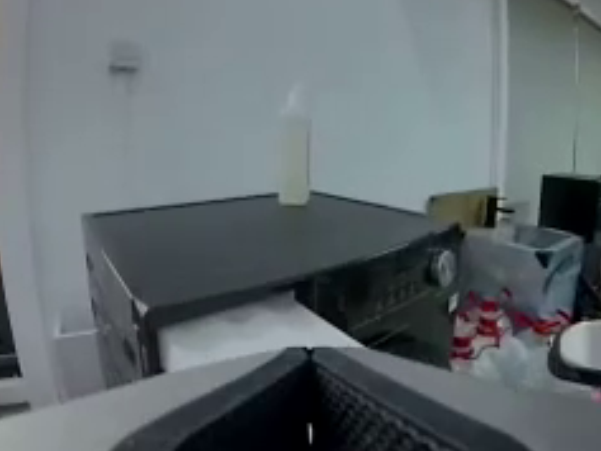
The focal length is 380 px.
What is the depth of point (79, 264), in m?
1.013
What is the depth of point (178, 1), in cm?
109.6
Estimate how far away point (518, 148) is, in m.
2.445
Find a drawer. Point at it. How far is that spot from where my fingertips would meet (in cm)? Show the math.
Where the fingertips would meet: pixel (341, 346), depth ≈ 11.0 cm
Drawer: pixel (232, 338), depth ≈ 37.1 cm
Ahead = object depth − fingertip depth = 37.1 − 11.0 = 26.1 cm
Right of the fingertips ≈ -9.3 cm
Down from the fingertips ≈ 12.0 cm
Total distance = √(ahead² + right² + down²) = √(26.1² + (-9.3)² + 12.0²) = 30.2 cm
